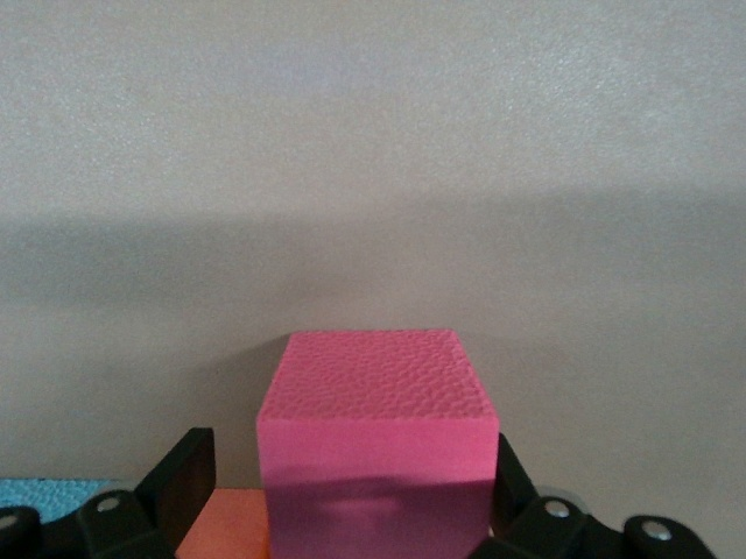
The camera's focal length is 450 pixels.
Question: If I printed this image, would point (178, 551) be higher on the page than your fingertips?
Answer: no

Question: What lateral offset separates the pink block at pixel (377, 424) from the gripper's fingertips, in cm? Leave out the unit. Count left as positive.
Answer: -1.1

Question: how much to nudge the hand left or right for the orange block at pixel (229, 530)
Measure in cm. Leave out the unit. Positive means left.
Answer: 4.2

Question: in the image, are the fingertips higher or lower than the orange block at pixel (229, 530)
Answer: higher

